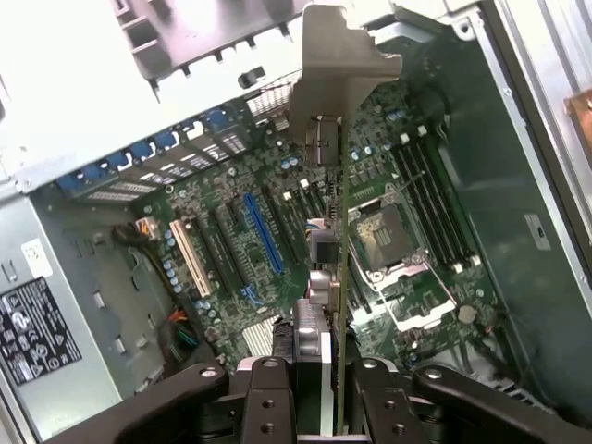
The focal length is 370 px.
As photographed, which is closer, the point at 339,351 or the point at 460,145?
the point at 339,351

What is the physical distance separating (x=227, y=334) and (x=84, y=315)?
0.561 ft

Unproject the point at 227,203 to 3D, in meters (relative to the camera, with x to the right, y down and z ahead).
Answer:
(-0.072, -0.023, 0.384)

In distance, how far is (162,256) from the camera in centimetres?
39.5

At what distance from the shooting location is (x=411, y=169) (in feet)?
1.278

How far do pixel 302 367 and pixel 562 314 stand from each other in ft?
0.899

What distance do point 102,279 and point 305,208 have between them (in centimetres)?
20.4

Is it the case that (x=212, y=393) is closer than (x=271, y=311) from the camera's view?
Yes

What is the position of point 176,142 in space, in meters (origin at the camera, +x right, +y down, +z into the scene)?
(-0.092, -0.064, 0.280)

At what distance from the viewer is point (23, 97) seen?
408 mm

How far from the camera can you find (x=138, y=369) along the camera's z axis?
28.6 centimetres

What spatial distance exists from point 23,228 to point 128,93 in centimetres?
21.9

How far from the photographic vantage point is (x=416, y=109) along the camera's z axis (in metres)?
0.390

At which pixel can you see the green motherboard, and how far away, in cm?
[232, 268], 39.0 cm

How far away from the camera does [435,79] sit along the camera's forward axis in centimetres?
33.2

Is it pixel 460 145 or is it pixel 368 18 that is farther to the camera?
pixel 460 145

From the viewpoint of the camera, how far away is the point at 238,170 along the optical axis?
15.45 inches

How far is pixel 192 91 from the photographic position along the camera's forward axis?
0.790ft
